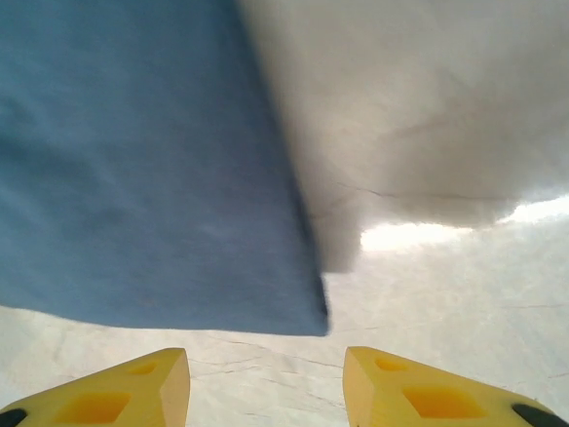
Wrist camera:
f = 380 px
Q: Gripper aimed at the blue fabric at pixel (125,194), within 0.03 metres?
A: No.
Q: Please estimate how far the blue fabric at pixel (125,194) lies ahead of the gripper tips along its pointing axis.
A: Roughly 5.9 centimetres.
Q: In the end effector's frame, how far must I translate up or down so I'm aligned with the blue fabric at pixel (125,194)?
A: Up: 2.1 centimetres.
